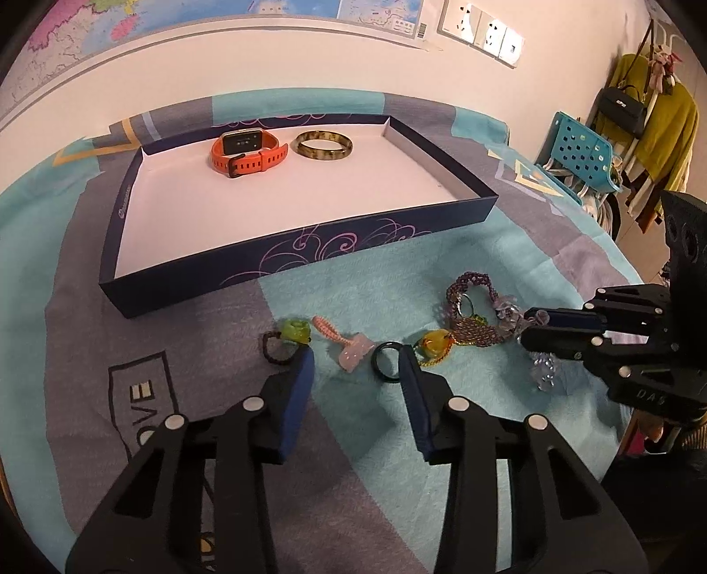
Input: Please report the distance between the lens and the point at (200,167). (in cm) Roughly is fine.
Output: 21 centimetres
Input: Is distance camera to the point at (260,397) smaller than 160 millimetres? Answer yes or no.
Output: yes
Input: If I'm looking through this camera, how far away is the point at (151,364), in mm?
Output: 105 millimetres
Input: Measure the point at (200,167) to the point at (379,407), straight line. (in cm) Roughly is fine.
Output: 25 centimetres
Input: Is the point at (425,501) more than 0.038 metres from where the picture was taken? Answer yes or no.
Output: yes
